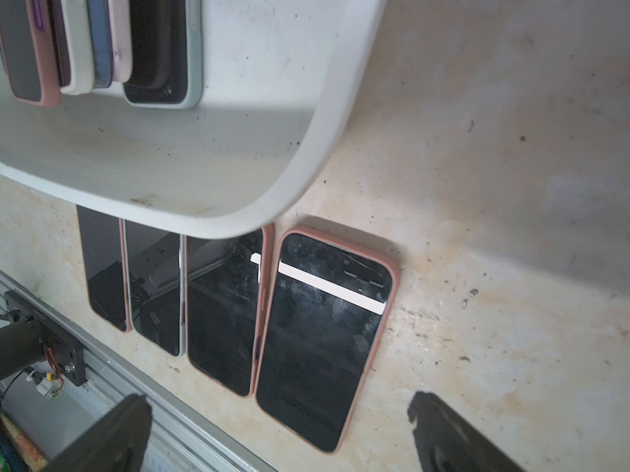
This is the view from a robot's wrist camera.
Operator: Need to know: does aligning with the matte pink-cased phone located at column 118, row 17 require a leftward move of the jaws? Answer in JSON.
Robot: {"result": true}
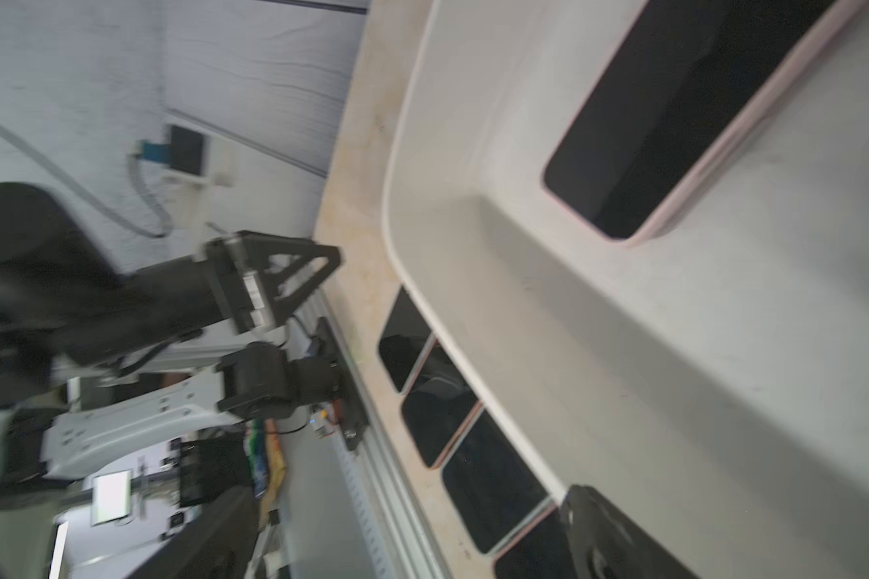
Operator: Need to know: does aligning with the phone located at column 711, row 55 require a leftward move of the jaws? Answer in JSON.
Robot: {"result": false}
